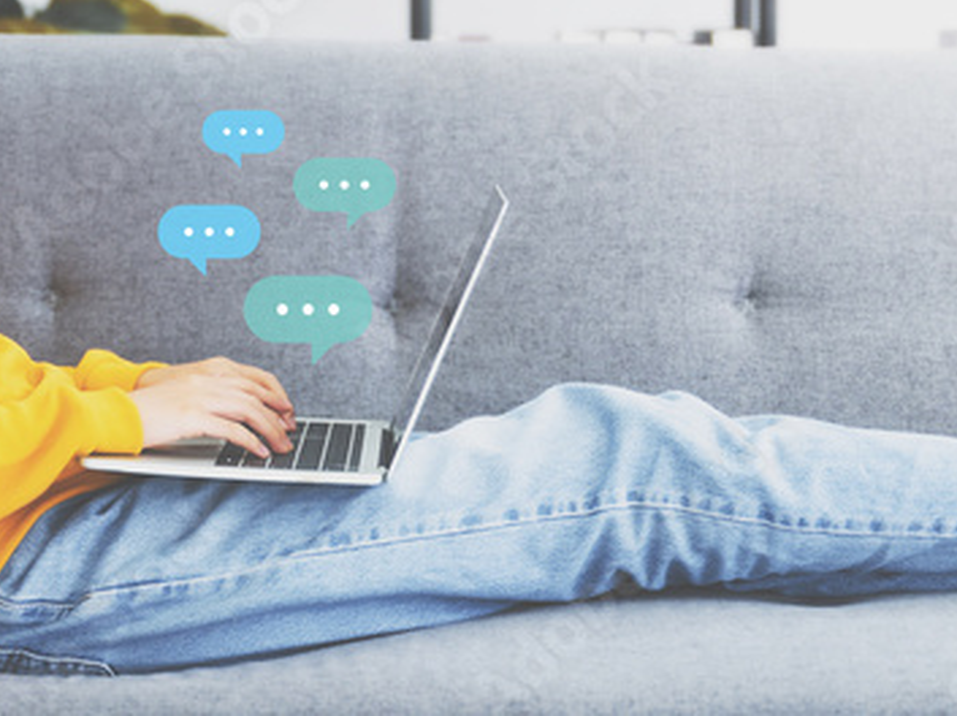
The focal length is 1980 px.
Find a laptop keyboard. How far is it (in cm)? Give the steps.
Position in the image: (307, 448)
Endpoints: (218, 462), (364, 438)
Size in the image = sqrt((364 - 218)^2 + (462 - 438)^2) = 148 px
True size ≈ 11.1 cm
Distance from the camera = focal length * true size / size in the image = 1980 * 11.1 / 148 = 148.5 cm
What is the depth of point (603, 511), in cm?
139.3
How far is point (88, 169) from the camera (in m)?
1.721
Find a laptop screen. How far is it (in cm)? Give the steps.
Position in the image: (448, 321)
Endpoints: (389, 465), (500, 191)
Size in the image = sqrt((500 - 389)^2 + (465 - 191)^2) = 296 px
True size ≈ 22.6 cm
Distance from the camera = focal length * true size / size in the image = 1980 * 22.6 / 296 = 151.2 cm
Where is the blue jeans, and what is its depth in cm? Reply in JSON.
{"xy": [505, 532], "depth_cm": 138.9}
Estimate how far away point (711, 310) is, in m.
1.724
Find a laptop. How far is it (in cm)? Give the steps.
Position in the image: (326, 432)
Endpoints: (82, 465), (505, 210)
Size in the image = sqrt((505 - 82)^2 + (465 - 210)^2) = 494 px
True size ≈ 36.1 cm
Distance from the camera = focal length * true size / size in the image = 1980 * 36.1 / 494 = 144.7 cm
